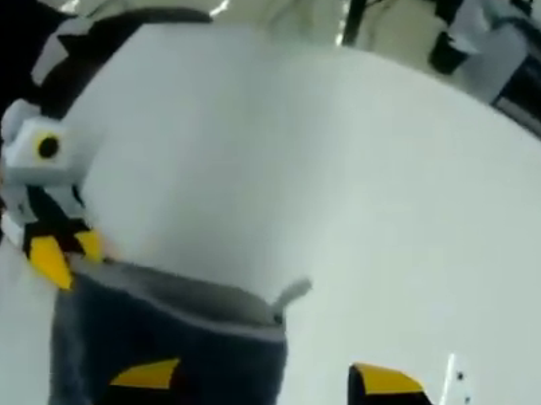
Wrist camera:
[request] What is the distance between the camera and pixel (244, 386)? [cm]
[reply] 15.4cm
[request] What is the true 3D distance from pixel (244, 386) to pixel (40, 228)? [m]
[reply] 0.200m
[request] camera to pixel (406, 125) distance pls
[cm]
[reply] 36.9cm
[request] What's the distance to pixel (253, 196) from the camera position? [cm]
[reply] 30.0cm
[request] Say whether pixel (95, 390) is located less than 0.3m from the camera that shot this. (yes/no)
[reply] yes
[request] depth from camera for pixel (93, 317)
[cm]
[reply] 15.9cm
